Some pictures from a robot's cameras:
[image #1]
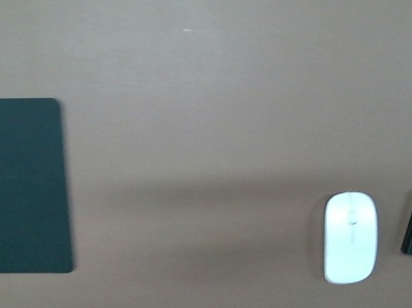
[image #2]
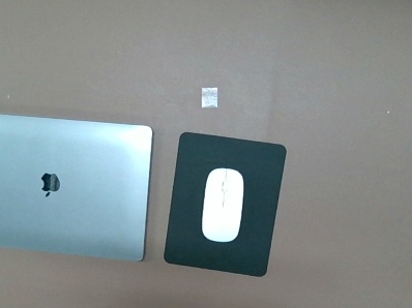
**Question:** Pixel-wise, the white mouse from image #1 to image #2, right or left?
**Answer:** left

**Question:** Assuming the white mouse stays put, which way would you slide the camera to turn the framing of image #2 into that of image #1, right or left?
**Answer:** left

